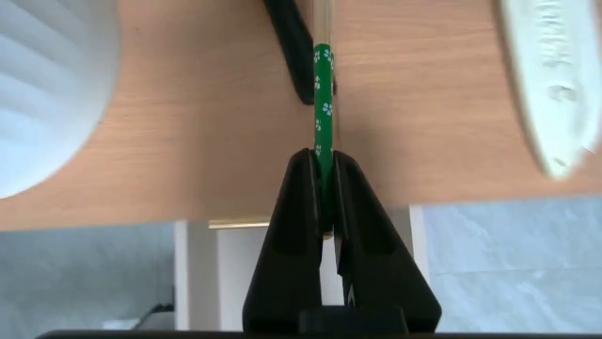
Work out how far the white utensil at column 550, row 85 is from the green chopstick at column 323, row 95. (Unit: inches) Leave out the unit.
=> 5.1
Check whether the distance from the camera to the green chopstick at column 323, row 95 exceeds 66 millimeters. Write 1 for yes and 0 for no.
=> 1
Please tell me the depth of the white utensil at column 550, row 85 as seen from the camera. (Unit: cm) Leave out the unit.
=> 16.1
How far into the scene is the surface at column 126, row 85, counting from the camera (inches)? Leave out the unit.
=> 7.4
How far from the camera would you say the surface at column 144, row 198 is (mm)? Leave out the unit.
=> 179
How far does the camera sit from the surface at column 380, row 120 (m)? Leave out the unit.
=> 0.172
